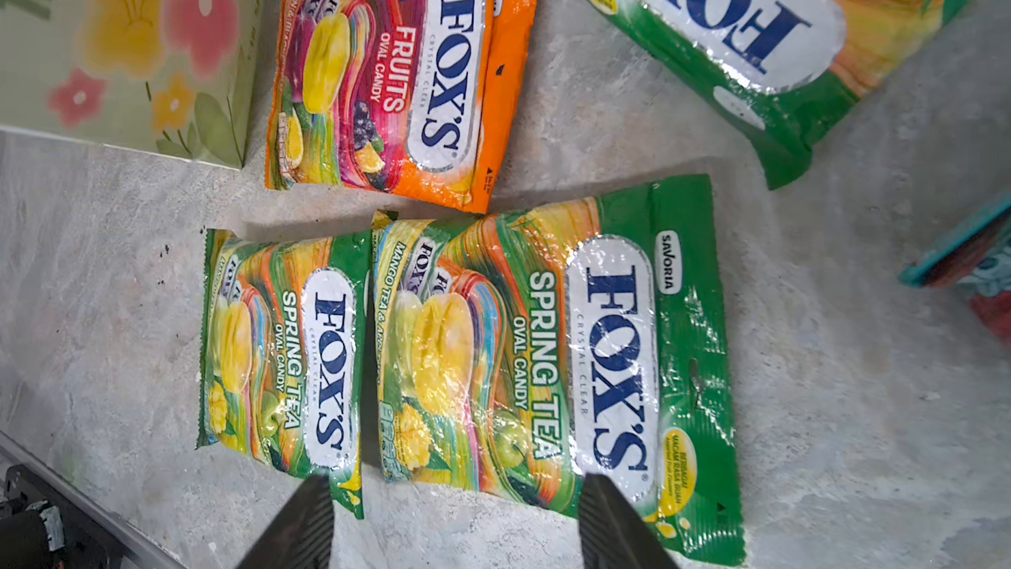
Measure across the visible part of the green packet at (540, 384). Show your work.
Physical span: about 15.2 cm
Edge pixels: (379, 398), (728, 369)
Span in the image = sqrt((728 - 379)^2 + (398 - 369)^2) = 350 px
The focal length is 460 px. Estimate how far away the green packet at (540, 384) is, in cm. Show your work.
Distance = focal length * physical span / span in the image = 460 * 15.2 / 350 = 20.0 cm
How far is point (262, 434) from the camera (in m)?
0.265
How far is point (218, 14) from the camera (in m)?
0.277
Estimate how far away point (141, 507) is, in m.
0.370
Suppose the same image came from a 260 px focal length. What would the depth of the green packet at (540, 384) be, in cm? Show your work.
Distance = focal length * physical span / span in the image = 260 * 15.2 / 350 = 11.3 cm
